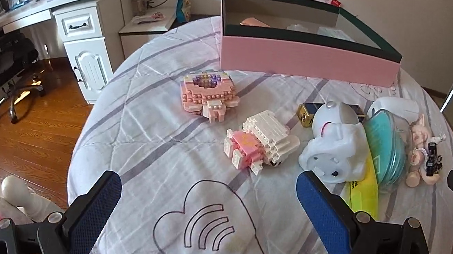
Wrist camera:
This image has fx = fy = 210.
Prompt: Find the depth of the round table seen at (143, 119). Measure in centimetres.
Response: 18.5 cm.

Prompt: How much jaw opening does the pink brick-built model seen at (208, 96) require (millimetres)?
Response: 51 mm.

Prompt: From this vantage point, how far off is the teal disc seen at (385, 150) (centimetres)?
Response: 11.9 cm.

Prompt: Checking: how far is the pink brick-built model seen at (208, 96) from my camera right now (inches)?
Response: 7.1 in.

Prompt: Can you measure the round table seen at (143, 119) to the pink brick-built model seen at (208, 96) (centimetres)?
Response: 6.2 cm.

